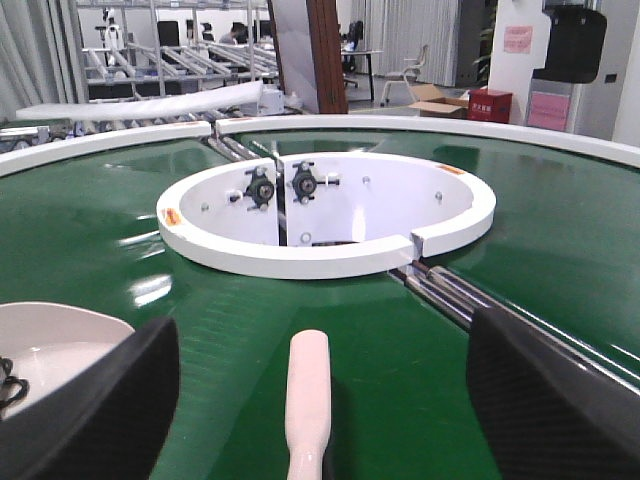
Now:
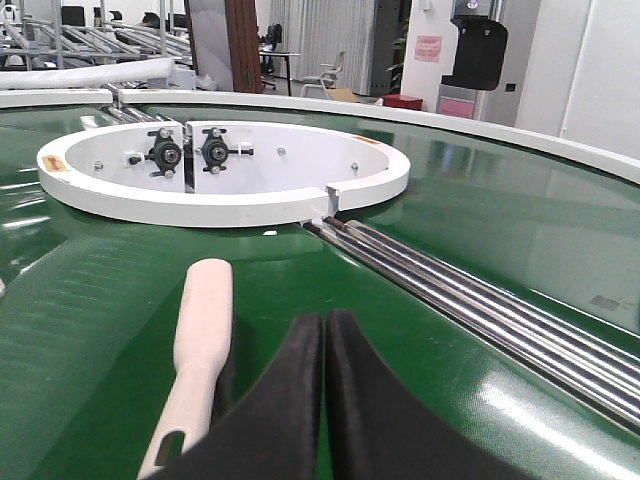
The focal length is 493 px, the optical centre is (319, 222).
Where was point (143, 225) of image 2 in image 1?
[249, 278]
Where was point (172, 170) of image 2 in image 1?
[266, 203]
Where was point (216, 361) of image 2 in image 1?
[320, 445]
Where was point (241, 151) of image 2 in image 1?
[328, 182]
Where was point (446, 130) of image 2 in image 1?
[535, 145]
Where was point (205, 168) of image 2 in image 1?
[295, 199]
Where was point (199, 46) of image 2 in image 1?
[286, 65]
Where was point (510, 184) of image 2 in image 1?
[604, 214]
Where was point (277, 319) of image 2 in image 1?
[368, 381]
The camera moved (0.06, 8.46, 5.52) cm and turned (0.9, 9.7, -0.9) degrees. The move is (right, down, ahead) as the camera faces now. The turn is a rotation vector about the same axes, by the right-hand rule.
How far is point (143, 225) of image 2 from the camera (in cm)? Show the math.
Same point in image 1: (249, 278)
Lens distortion: small
Without the rotation = (249, 278) rotated by (-0.9, -9.7, 0.9) degrees = (160, 286)
Disparity in y = 286 - 225 = 61 px
Pixels from centre = 286 - 222 = 64 px
Depth = (focal length × move down - pixels from centre × move ahead) / disparity = (493 × 8.46 - 64 × 5.52) / 61 = (4170.78 - 353.28) / 61 = 3817.5 / 61 = 62.6 cm
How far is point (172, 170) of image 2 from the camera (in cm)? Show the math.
Same point in image 1: (266, 203)
Lens distortion: small
Without the rotation = (266, 203) rotated by (-0.9, -9.7, 0.9) degrees = (179, 209)
Disparity in y = 209 - 170 = 39 px
Pixels from centre = 209 - 222 = -13 px
Depth = (focal length × move down - pixels from centre × move ahead) / disparity = (493 × 8.46 - (-13) × 5.52) / 39 = (4170.78 - (-71.76)) / 39 = 4242.54 / 39 = 108.8 cm
